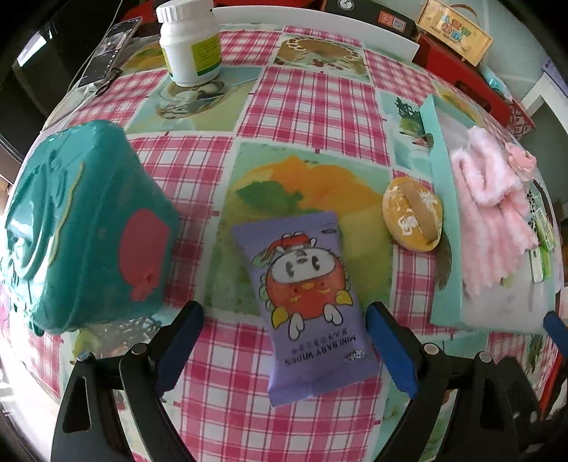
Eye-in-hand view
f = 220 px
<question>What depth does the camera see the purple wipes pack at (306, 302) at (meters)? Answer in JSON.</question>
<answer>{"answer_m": 0.103}</answer>
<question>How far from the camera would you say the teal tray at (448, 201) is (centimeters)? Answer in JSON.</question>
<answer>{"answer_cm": 12.1}</answer>
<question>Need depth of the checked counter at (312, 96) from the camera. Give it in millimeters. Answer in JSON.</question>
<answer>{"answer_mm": 167}</answer>
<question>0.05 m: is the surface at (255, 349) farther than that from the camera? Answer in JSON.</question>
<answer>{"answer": true}</answer>
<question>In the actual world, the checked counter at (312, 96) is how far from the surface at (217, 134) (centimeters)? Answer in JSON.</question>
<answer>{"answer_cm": 9.6}</answer>
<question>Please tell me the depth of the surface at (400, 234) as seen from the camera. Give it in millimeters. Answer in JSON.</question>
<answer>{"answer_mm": 119}</answer>
